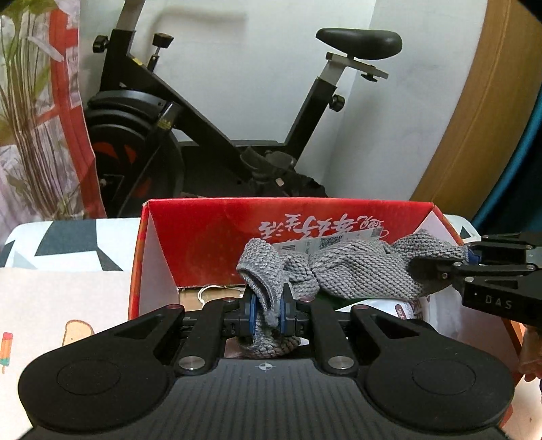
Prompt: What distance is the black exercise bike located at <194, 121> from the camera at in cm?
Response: 65.8 cm

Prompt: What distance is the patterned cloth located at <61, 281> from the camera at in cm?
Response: 23.4 cm

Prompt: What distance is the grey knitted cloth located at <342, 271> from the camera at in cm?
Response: 21.3 cm

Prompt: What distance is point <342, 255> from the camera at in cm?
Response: 21.5 cm

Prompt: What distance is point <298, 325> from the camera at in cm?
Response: 9.9 cm

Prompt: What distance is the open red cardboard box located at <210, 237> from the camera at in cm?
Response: 21.0 cm

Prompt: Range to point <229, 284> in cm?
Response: 26.2 cm

